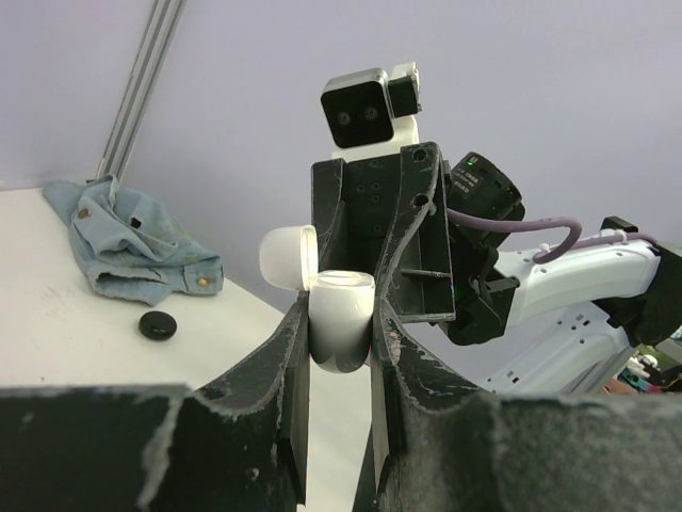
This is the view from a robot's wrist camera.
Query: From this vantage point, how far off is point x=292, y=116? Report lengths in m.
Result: About 0.764 m from the camera.
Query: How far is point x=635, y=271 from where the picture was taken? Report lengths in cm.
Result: I'd estimate 40.7 cm.
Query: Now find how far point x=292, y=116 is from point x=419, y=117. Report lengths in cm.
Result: Around 23.1 cm.
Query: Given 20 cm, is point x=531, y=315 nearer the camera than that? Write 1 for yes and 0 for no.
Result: 0
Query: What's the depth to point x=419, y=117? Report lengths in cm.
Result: Around 71.8 cm.
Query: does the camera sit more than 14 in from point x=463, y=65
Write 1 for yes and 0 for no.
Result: 1
